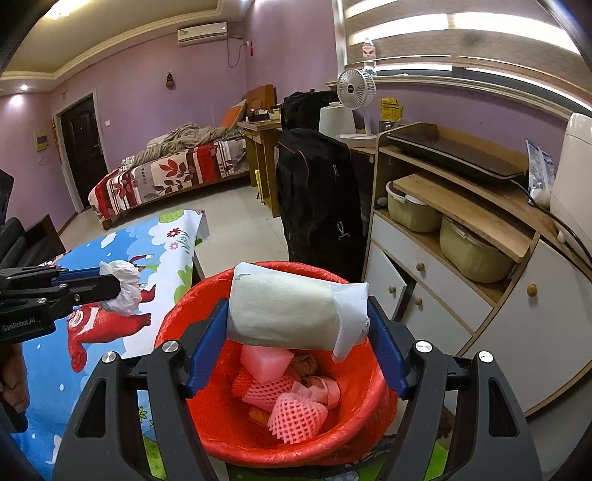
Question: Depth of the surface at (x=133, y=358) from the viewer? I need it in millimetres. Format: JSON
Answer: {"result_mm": 64}

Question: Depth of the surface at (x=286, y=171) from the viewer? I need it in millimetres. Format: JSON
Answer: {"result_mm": 832}

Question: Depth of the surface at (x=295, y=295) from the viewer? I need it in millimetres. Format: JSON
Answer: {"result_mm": 99}

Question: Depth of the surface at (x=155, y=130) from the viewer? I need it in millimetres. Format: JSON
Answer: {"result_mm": 2784}

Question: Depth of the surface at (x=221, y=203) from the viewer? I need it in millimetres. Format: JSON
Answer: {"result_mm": 2101}

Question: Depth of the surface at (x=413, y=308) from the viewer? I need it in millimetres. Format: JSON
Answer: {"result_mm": 624}

